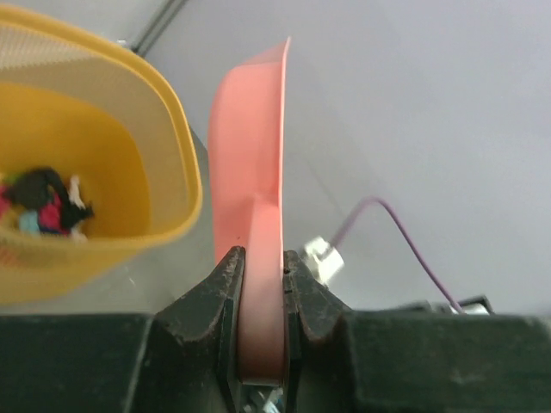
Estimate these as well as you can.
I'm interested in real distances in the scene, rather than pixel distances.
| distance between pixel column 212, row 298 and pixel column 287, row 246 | 0.896 meters. |
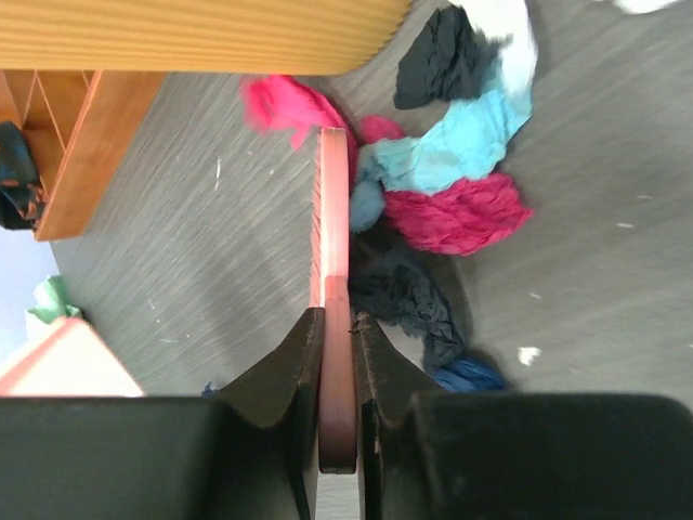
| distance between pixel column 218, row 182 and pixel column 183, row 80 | 0.081 meters. |
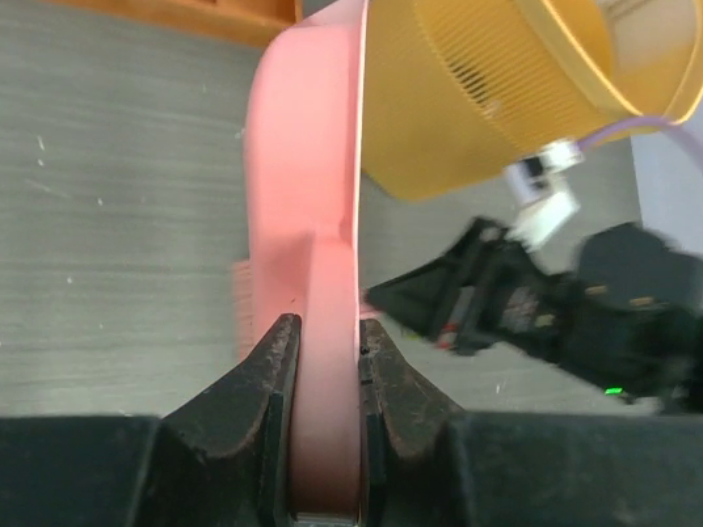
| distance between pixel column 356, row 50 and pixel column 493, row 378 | 0.593 meters. |
